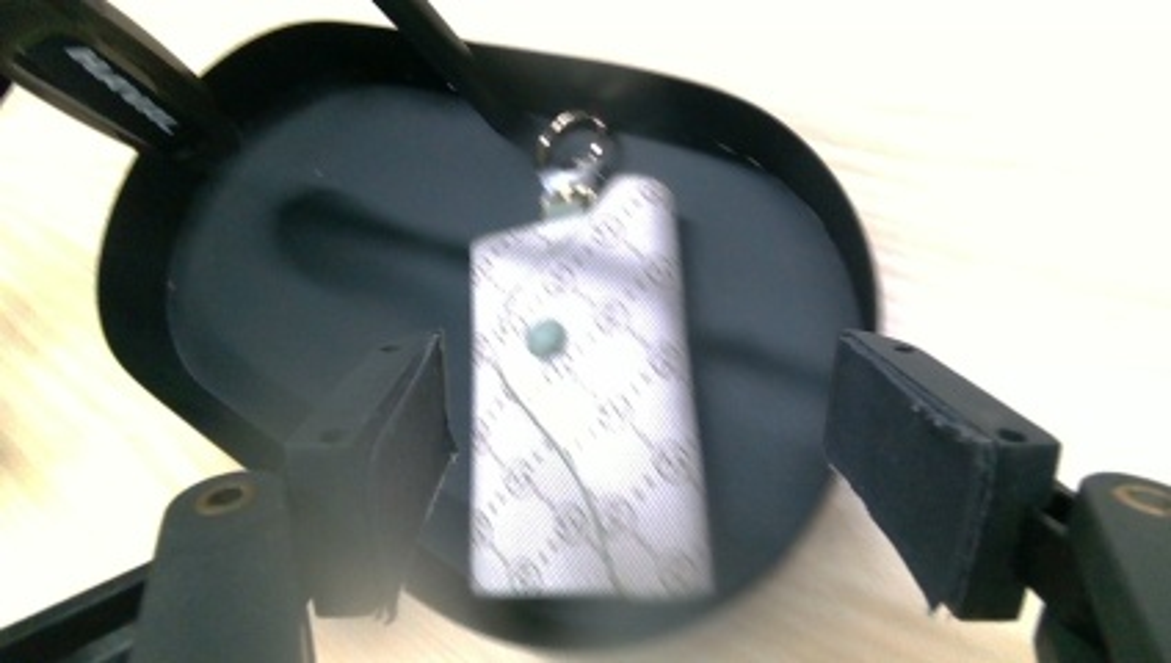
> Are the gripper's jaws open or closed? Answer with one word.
Open
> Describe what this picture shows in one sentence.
A robot gripper's two dark jaws are held over a black pan on a light wood-look surface, with a pale patterned pouch with a ring at its top lying in the pan.
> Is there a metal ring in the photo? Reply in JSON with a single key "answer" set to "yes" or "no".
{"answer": "yes"}
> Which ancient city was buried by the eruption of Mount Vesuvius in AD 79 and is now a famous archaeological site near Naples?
The city was Pompeii.
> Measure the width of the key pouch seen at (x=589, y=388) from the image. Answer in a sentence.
I'd put it at 6 cm.
